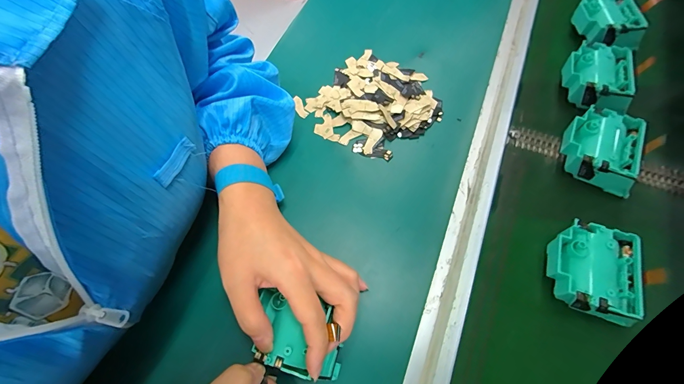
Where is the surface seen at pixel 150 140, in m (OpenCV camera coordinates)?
(-0.134, -0.036, 0.216)

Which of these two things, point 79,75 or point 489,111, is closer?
point 79,75

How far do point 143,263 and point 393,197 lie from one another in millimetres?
243

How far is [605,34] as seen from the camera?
1.312 feet

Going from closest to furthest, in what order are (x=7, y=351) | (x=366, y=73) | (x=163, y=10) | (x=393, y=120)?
(x=7, y=351) < (x=163, y=10) < (x=393, y=120) < (x=366, y=73)

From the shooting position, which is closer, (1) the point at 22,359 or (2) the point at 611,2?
(1) the point at 22,359

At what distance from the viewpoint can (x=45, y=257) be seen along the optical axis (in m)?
0.162

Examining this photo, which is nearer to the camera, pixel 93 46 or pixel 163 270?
pixel 93 46

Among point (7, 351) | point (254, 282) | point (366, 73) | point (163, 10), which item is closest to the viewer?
point (7, 351)

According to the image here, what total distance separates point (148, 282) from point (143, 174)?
0.281ft

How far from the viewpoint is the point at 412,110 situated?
1.240 feet

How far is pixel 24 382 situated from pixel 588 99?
55.0cm

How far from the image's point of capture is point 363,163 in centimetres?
36.5

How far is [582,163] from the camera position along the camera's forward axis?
1.054ft

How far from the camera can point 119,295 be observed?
215 millimetres

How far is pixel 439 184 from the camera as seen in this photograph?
34.8 cm

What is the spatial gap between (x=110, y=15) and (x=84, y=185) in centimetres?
10.2

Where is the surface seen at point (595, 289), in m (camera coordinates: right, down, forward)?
(0.216, 0.083, 0.264)

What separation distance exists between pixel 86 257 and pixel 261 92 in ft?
0.669

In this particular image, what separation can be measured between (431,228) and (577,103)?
0.807 feet

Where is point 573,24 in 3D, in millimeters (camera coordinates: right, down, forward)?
(324, -234, 432)

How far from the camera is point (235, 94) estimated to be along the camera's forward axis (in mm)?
302

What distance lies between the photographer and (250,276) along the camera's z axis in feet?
0.781
